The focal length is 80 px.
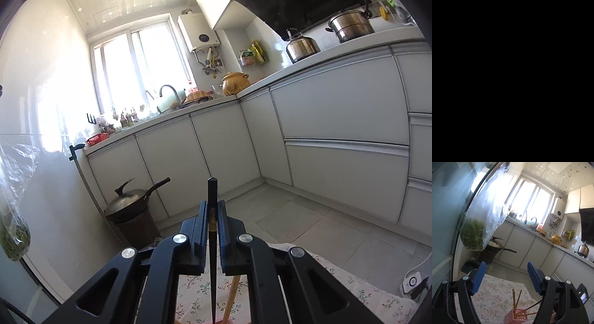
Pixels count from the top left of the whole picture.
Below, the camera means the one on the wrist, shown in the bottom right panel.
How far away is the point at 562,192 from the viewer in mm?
1514

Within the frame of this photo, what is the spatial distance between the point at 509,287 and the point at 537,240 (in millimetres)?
951

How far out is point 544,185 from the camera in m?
1.619

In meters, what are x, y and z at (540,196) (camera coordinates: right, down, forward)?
(0.801, -1.297, 1.759)

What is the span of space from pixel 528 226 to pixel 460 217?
1.495m

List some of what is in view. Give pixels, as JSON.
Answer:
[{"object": "pink basket", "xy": [517, 317]}]

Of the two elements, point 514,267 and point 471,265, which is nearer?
point 471,265

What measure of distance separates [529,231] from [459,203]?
1.123 meters

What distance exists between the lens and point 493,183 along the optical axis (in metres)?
0.210

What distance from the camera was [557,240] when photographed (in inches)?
48.60

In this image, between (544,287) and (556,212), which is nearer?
(544,287)

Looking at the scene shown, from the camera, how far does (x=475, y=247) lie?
22.0 cm

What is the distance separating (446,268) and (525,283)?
1.148m

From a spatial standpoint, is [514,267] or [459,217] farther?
[514,267]

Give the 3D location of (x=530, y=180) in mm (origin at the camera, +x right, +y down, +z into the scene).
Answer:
(531, -1793, 1604)

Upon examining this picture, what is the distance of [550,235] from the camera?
1635mm

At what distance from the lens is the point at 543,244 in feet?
4.263

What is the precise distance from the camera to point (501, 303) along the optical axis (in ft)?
1.145
